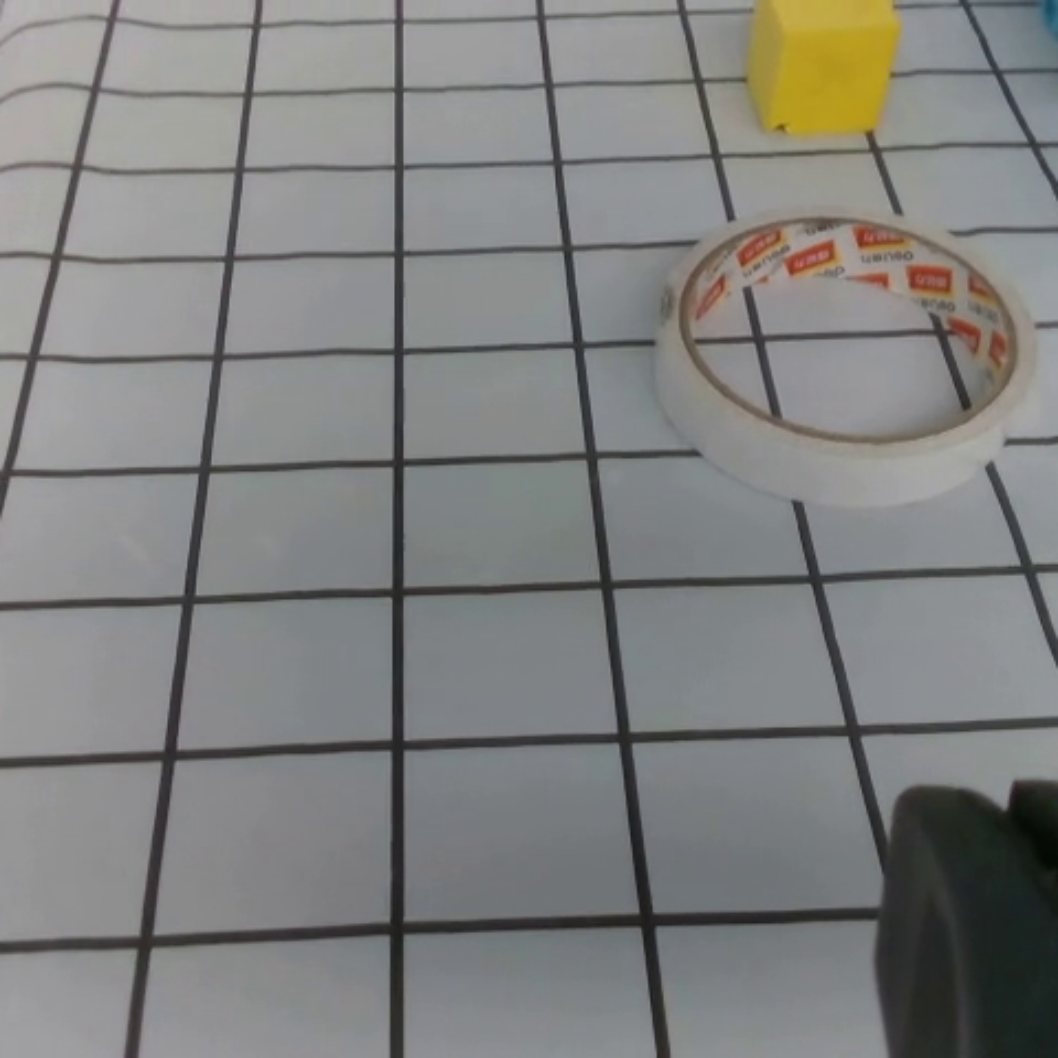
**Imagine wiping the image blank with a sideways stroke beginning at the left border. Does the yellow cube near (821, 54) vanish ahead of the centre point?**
no

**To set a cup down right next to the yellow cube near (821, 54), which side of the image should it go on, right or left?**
right

